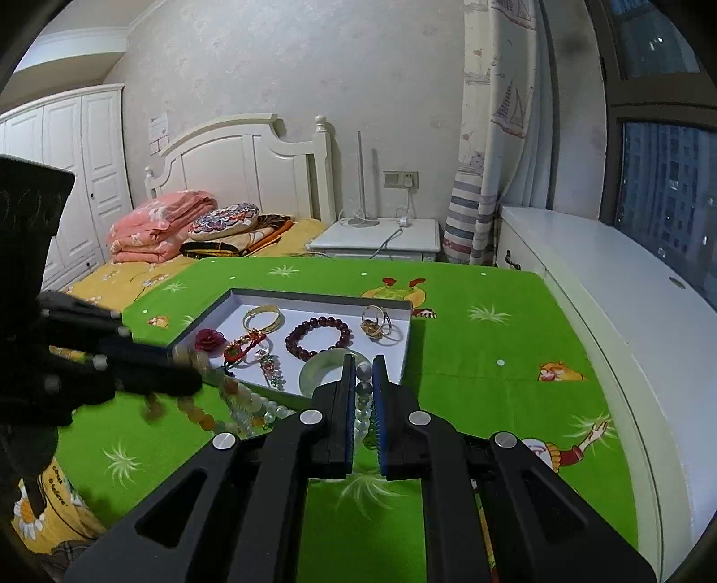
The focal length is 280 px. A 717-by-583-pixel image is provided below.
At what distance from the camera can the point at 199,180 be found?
4.839ft

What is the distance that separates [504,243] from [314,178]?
3.350 feet

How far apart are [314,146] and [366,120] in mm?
292

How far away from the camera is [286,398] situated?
0.242 metres

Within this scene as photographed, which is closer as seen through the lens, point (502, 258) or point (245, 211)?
point (502, 258)

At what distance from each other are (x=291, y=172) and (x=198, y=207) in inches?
24.33

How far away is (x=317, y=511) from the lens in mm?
165

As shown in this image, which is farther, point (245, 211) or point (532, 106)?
point (245, 211)

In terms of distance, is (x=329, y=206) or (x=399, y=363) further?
(x=329, y=206)

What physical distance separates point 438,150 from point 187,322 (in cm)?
125.7

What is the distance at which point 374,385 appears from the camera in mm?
104

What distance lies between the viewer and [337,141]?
124.5 cm

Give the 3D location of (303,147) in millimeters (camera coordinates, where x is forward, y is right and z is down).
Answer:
(1250, -292, -763)

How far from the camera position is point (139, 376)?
0.291 ft

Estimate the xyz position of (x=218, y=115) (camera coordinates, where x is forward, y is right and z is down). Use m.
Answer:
(1.271, -0.880, -1.114)

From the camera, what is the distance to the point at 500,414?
227 millimetres

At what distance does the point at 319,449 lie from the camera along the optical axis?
0.225 feet
